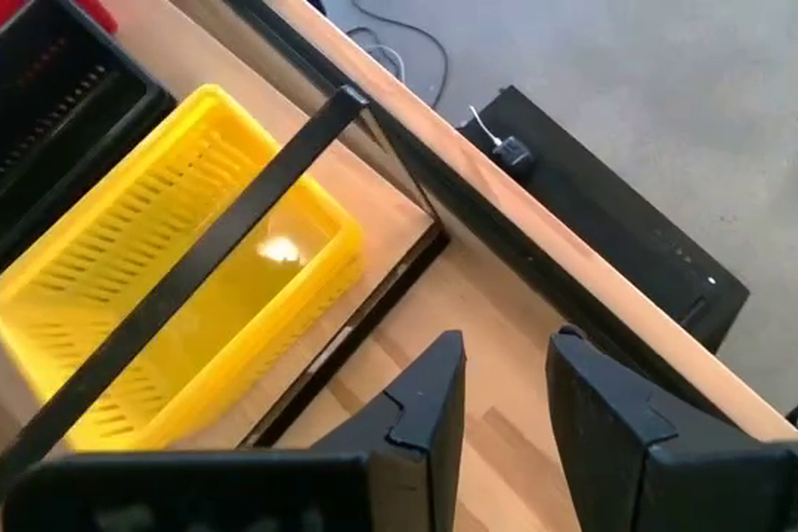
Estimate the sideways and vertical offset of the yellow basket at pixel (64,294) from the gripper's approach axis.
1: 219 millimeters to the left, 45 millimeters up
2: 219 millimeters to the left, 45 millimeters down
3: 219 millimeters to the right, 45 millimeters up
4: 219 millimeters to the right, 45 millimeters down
2
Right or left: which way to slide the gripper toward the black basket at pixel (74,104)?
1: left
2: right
1
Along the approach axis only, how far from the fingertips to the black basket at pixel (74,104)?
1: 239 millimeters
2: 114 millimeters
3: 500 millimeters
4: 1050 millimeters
1
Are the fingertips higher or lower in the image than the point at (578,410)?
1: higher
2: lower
1
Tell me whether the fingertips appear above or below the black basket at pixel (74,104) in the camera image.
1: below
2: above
1
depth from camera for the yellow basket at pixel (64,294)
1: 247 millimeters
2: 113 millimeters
1
